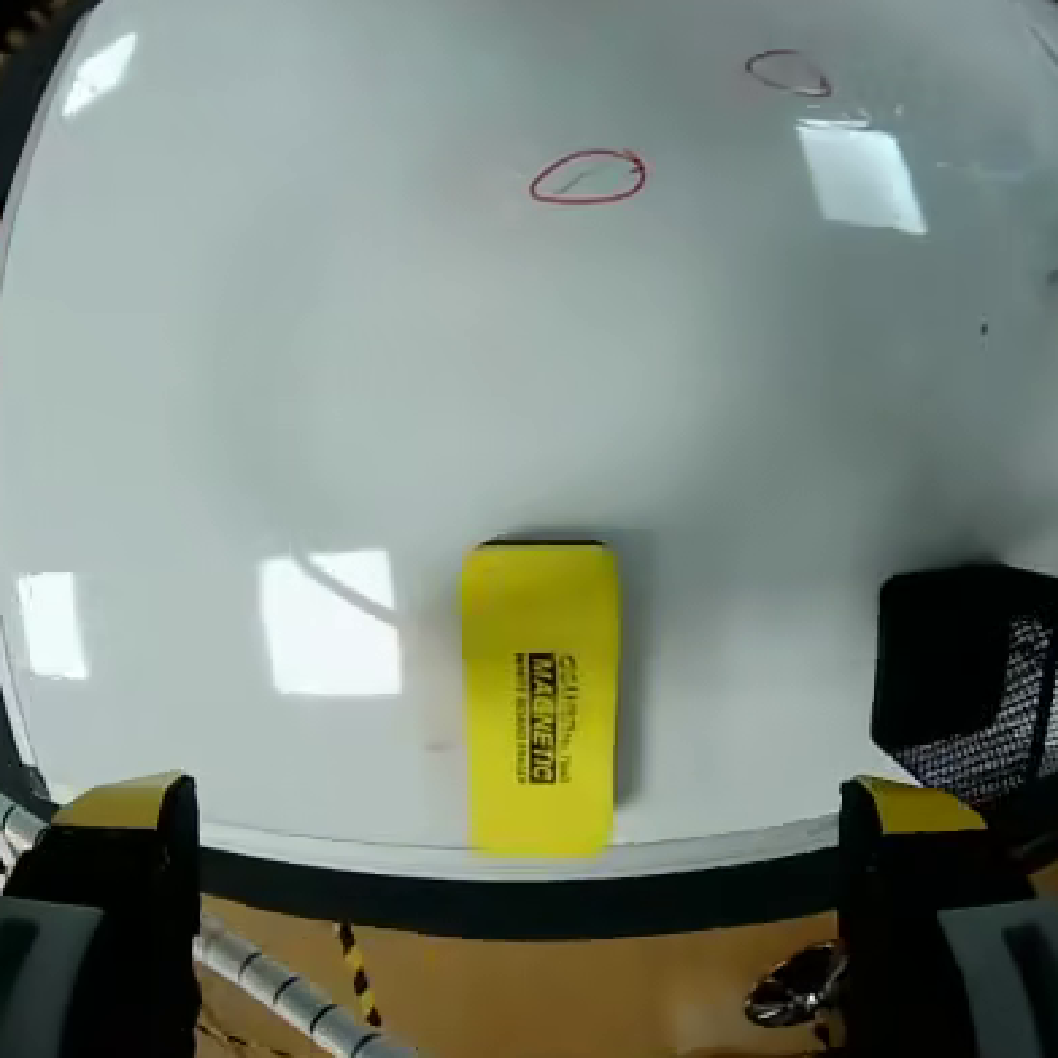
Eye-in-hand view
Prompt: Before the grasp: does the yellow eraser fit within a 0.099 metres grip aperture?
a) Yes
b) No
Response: a

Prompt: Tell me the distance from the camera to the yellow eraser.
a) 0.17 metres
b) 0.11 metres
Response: a

